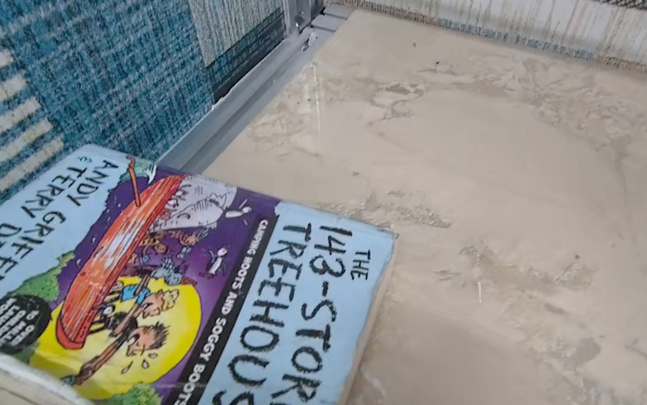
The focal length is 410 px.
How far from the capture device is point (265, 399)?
0.481 feet

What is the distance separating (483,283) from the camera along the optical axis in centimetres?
20.8

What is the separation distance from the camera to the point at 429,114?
309mm

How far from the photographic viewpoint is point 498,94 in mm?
323

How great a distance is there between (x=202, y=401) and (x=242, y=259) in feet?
0.217

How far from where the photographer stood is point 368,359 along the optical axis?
0.186m

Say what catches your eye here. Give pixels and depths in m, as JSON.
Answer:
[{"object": "light-blue paperback book", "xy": [160, 309], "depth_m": 0.180}]

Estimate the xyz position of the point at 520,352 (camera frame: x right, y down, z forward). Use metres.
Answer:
(0.094, 0.067, 0.181)

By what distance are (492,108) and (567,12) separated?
148 millimetres

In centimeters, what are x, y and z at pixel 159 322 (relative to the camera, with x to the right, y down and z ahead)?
(-6.7, 4.7, 17.5)

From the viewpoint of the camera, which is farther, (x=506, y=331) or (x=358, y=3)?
(x=358, y=3)

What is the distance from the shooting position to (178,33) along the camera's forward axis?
1.150 feet

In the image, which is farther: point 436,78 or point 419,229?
point 436,78

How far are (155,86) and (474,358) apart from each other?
0.984 feet

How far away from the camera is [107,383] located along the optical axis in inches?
6.09

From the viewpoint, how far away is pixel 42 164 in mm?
278

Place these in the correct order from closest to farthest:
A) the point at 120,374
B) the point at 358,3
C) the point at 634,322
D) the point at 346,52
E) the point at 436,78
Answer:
the point at 120,374 < the point at 634,322 < the point at 436,78 < the point at 346,52 < the point at 358,3

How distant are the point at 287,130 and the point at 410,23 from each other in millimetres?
192
